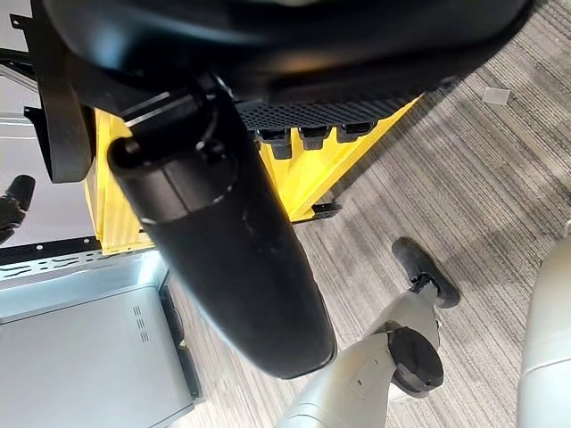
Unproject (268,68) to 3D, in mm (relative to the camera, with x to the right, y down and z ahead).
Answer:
(-3, -31, 55)

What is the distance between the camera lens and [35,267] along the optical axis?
0.409 m

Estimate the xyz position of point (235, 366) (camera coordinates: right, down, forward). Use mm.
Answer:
(-263, 780, 1433)

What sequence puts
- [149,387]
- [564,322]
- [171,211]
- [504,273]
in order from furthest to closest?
1. [149,387]
2. [504,273]
3. [564,322]
4. [171,211]

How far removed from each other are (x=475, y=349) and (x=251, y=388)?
109.2 cm

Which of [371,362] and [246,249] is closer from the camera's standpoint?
[246,249]

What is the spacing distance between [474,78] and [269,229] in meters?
0.692

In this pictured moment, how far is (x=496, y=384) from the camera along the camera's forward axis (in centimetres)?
57.5

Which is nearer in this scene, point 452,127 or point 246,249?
point 246,249

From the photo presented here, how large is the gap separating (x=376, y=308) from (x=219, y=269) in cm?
78.9

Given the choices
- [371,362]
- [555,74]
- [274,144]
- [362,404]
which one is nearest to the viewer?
[274,144]

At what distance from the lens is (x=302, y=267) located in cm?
8.3

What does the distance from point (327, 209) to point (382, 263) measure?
21.6 cm

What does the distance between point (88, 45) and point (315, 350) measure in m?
0.099

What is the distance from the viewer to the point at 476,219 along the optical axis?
575 millimetres

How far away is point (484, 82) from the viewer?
547mm

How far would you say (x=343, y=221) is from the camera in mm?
819

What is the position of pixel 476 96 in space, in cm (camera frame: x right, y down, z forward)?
(39.7, -25.5, 55.7)

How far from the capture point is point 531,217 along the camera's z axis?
0.512 m

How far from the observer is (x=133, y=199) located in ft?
0.199

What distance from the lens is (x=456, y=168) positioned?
59.3cm

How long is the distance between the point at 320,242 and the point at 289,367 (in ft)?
2.678
